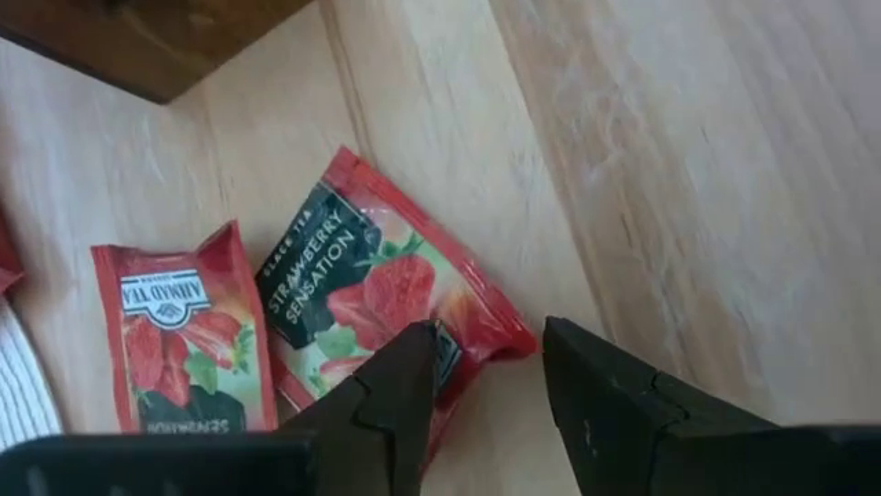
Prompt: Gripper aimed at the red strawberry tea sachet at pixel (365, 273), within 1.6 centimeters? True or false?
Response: False

